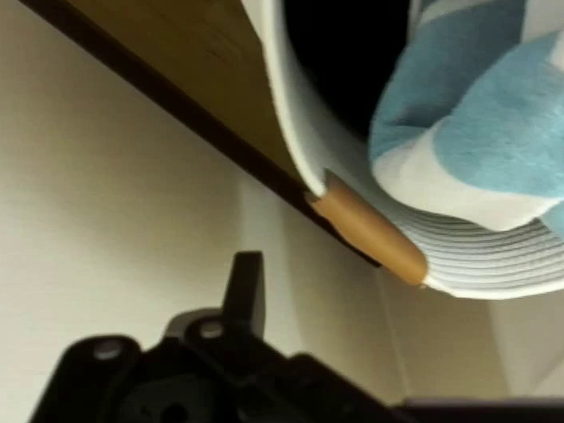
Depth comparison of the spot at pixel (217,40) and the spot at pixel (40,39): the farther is the spot at pixel (217,40).
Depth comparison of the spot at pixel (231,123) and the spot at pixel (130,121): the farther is the spot at pixel (231,123).
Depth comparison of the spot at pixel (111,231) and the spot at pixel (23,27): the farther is the spot at pixel (23,27).
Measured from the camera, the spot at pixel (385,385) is 1137 millimeters away.
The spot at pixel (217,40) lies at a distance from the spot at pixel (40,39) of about 337 millimeters.
